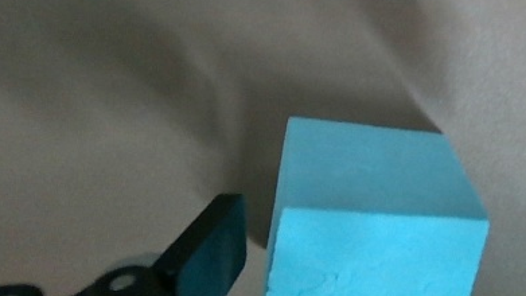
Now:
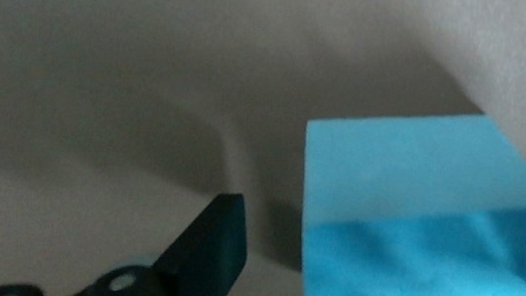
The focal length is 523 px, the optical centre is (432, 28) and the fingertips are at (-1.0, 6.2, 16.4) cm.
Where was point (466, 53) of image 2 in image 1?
[434, 79]
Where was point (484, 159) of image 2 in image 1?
[436, 173]
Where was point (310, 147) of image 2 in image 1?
[288, 141]
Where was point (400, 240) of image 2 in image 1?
[357, 232]
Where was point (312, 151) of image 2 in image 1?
[290, 144]
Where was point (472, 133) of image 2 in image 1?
[429, 149]
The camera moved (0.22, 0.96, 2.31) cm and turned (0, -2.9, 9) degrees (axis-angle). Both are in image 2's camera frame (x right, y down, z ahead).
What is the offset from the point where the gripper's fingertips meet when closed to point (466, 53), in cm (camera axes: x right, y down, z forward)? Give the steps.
Same point in image 1: (434, 79)
Lens distortion: small
Without the rotation = (434, 79) rotated by (0, 2.9, -9) degrees = (468, 76)
Parallax in y = 76 − 53 = 23 px
Pixels from centre = 76 − 28 = 48 px
Depth = (focal length × move down − pixels from centre × move ahead) / parallax = (523 × 0.96 − 48 × 2.31) / 23 = (502.08 − 110.88) / 23 = 391.2 / 23 = 17.0 cm
Right of the camera = (x − centre x) × depth / focal length = (466 − 432) × 17.0 / 523 = 1.1 cm
Down from the camera = (y − centre y) × depth / focal length = (53 − 28) × 17.0 / 523 = 0.8 cm
From the fingertips = (right, down, depth) − fingertips = (1.1, 0.8, 17.0) − (-1.0, 6.2, 16.4) = (2.1, -5.4, 0.6) cm
Between the fingers? no
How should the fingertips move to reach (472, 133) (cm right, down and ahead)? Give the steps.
Same point in image 1: (429, 149)
Lens distortion: small
Without the rotation = (429, 149) rotated by (0, 2.9, -9) degrees = (474, 146)
Parallax in y = 146 − 133 = 13 px
Pixels from centre = 146 − 28 = 118 px
Depth = (focal length × move down − pixels from centre × move ahead) / parallax = (523 × 0.96 − 118 × 2.31) / 13 = (502.08 − 272.58) / 13 = 229.5 / 13 = 17.7 cm
Right of the camera = (x − centre x) × depth / focal length = (472 − 432) × 17.7 / 523 = 1.4 cm
Down from the camera = (y − centre y) × depth / focal length = (133 − 28) × 17.7 / 523 = 3.6 cm
From the fingertips = (right, down, depth) − fingertips = (1.4, 3.6, 17.7) − (-1.0, 6.2, 16.4) = (2.4, -2.6, 1.3) cm
Between the fingers? no
